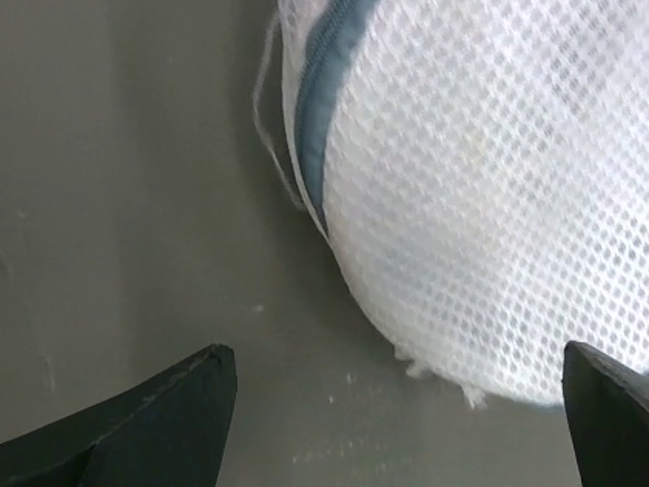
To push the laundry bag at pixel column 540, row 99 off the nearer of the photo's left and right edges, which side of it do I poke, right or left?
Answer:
left
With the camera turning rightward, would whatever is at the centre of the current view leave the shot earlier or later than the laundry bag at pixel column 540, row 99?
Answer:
earlier
